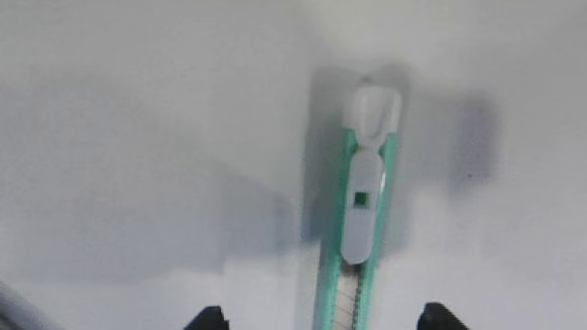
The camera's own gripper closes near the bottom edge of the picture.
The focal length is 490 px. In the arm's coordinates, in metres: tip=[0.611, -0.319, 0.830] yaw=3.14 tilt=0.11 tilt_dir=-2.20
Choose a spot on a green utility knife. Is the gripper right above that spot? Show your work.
Green utility knife: at (373, 112)
Going straight down, the gripper lands at: (310, 260)
Gap right in the image ≈ 0.017 m
Gap up in the image ≈ 0.046 m
Image right, in the arm's axes = (cos(yaw), sin(yaw)) = (cos(3.14), sin(3.14)) = (-1.000, 0.002)
Image up, in the arm's axes = (-sin(yaw), cos(yaw)) = (-0.002, -1.000)
Move = gap right * image right + gap up * image up = 0.017 * (-1.000, 0.002) + 0.046 * (-0.002, -1.000) = (-0.017, -0.046) m
New position = tip + move = (0.611, -0.319) + (-0.017, -0.046) = (0.594, -0.365) m
Length of the move = sqrt((-0.017)^2 + (-0.046)^2) = 0.049 m
Lined up (within 0.02 m)? 0.049 >= 0.02, so no
